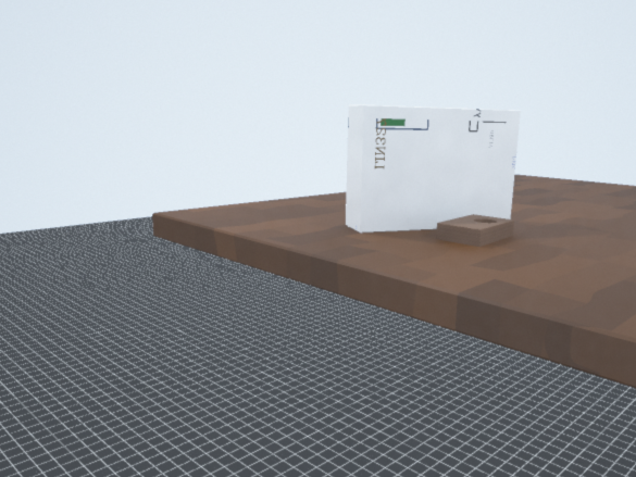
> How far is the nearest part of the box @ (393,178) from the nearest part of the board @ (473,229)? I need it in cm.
0.7
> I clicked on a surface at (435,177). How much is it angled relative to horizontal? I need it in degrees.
90
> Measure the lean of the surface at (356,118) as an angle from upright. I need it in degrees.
0
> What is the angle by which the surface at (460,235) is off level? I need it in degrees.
90
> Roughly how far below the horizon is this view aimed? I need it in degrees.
12
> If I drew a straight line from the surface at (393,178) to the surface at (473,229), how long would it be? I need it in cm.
10.5
